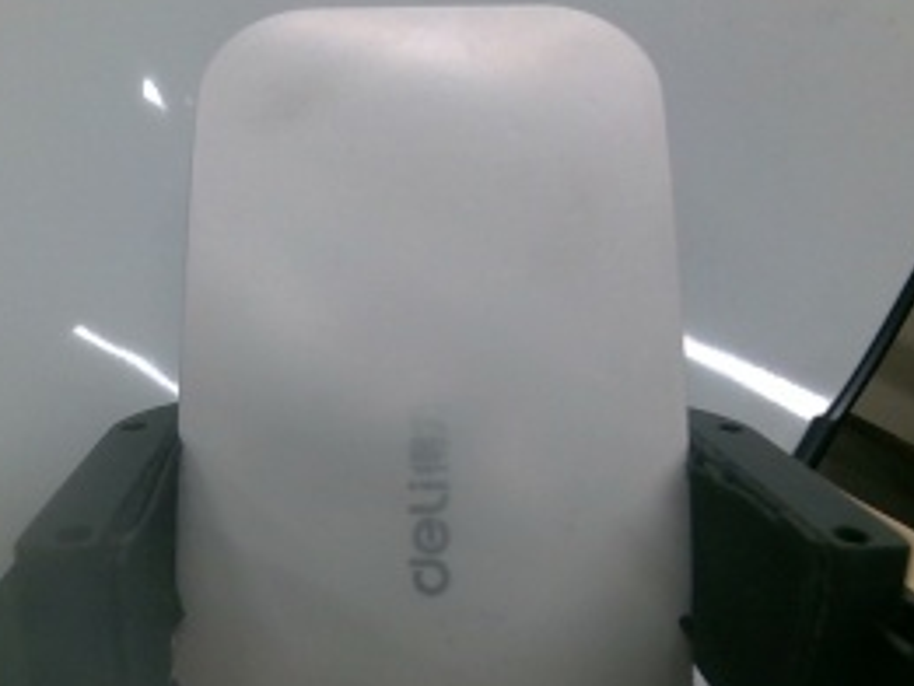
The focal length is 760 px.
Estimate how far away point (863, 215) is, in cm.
14.5
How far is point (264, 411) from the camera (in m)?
0.088
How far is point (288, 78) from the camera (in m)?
0.096
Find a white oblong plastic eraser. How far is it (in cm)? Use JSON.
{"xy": [432, 666], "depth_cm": 8.5}
